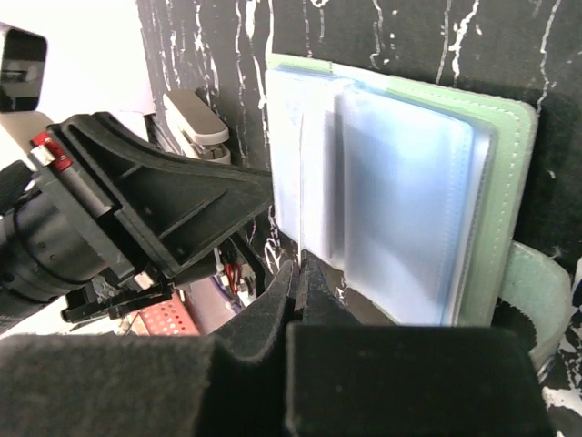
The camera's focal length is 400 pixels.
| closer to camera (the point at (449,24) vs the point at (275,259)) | The point at (449,24). |
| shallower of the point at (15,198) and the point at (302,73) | The point at (302,73). |
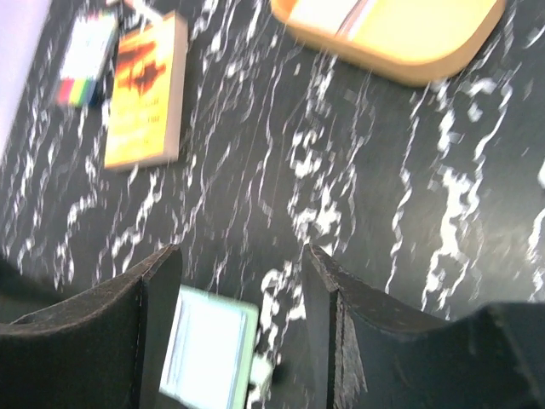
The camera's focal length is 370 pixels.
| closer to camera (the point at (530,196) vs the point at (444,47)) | The point at (530,196). |
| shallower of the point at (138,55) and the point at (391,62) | The point at (391,62). |
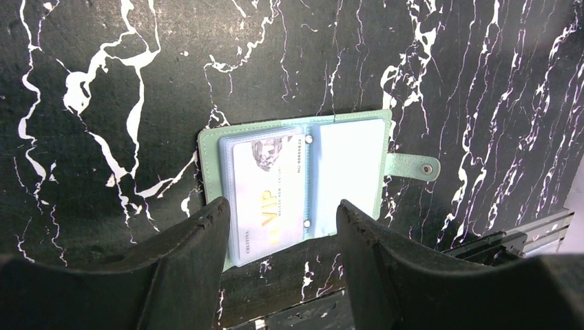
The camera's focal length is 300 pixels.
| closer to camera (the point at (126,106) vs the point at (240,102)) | The point at (126,106). |
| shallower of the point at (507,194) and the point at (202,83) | The point at (202,83). |
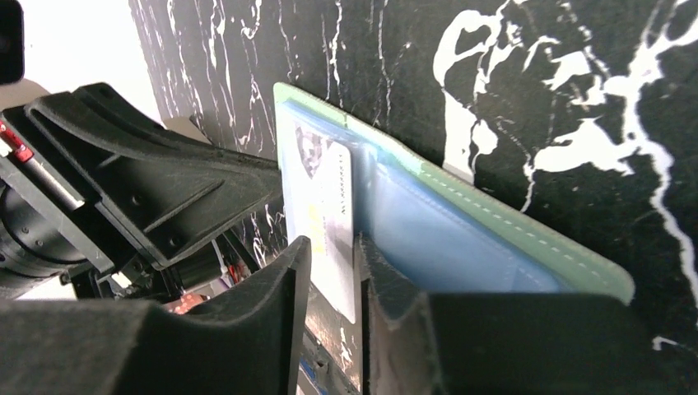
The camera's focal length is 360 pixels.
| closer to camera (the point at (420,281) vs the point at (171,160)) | The point at (420,281). |
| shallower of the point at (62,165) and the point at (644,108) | The point at (644,108). |
